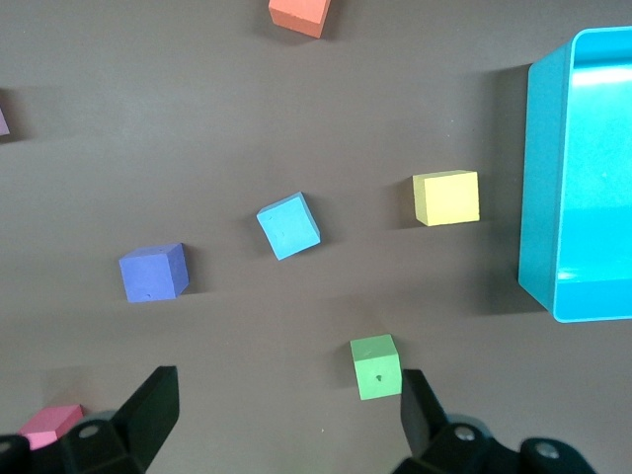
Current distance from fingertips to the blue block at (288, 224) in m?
0.311
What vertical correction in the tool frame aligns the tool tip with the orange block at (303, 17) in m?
up: 0.272
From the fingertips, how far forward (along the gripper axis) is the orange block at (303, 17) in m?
0.288
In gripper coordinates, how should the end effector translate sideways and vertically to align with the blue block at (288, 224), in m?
left: 0.022 and up: 0.041
